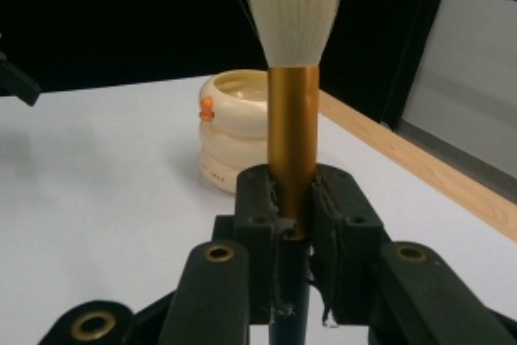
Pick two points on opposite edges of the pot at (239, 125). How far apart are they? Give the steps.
Physical size ~ 12.1 cm
Opposite edges: (232, 71), (232, 193)
Size in the image = 193 - 71 = 122 px
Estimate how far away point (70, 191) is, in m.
0.35
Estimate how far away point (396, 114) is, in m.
1.88
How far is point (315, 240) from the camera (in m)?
0.09
